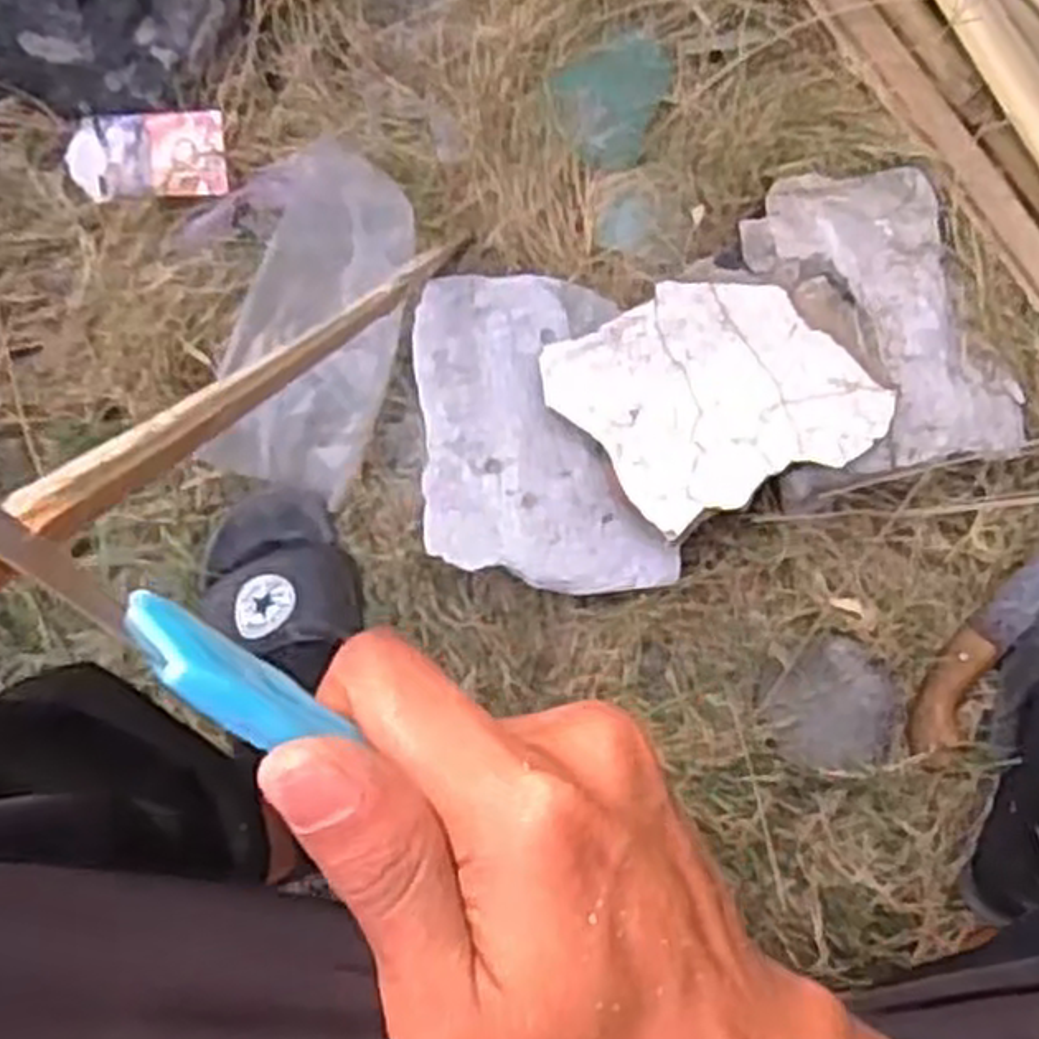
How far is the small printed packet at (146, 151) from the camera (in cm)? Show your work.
Opposite edges: (64, 166), (227, 153)
Real span: about 10.6 cm
Span in pixels = sqrt((227 - 64)^2 + (166 - 153)^2) = 164 px
Focal length: about 1160 px
Distance = focal length * real span / span in pixels = 1160 * 10.6 / 164 = 75.0 cm
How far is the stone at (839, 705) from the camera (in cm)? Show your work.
Opposite edges: (760, 710), (901, 710)
Real span: about 8.9 cm
Span in pixels = 901 - 760 = 141 px
Distance = focal length * real span / span in pixels = 1160 * 8.9 / 141 = 73.2 cm
